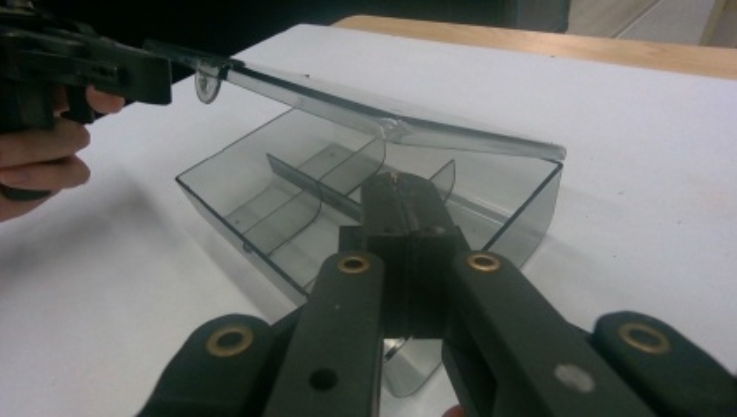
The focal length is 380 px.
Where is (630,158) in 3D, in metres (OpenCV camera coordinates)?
(0.161, -0.030, 0.230)

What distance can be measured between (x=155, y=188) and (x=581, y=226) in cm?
31.3

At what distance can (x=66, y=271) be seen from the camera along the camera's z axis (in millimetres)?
255

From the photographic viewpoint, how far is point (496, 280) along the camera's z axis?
0.223 ft

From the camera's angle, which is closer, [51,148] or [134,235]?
[51,148]

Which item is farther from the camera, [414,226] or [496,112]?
[496,112]

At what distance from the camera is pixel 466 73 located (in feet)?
1.163

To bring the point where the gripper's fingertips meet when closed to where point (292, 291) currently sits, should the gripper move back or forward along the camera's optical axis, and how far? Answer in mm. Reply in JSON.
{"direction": "forward", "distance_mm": 49}

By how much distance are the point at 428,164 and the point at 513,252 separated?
10.6 cm

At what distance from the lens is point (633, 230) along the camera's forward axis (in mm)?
192

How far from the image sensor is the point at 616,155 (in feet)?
0.771

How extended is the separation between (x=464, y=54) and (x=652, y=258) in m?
0.279

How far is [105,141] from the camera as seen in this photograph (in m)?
0.399

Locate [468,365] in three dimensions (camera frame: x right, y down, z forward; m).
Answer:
(0.019, 0.029, 0.070)

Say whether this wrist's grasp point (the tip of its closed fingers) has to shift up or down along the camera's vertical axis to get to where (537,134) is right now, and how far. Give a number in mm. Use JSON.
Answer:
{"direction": "up", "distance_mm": 58}

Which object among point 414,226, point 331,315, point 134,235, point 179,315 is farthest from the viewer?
point 134,235

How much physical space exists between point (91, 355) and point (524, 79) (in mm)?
365

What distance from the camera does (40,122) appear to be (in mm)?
208

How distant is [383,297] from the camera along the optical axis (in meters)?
0.065

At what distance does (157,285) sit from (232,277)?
49 millimetres

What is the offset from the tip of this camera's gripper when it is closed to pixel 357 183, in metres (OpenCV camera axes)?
(-0.016, -0.024, 0.148)

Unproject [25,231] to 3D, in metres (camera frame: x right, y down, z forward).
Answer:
(-0.274, 0.019, 0.300)

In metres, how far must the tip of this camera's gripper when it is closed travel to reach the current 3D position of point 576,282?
0.113

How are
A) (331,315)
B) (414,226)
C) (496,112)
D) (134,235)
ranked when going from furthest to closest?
(496,112) → (134,235) → (414,226) → (331,315)

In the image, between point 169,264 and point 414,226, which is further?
point 169,264

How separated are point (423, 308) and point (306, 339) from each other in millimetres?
33

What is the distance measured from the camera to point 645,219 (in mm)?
195
